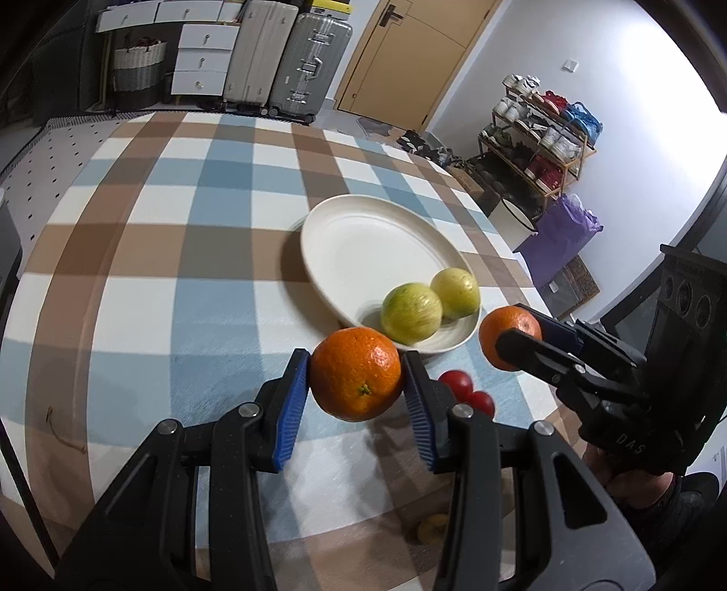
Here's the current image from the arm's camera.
### the camera and pixel x=271, y=240 more than 10 cm apart?
yes

### Which of these two is further from the camera: pixel x=392, y=132, pixel x=142, y=398?
pixel x=392, y=132

### For this image, is the camera closer to pixel x=374, y=346 or not, when compared with pixel x=201, y=410?
yes

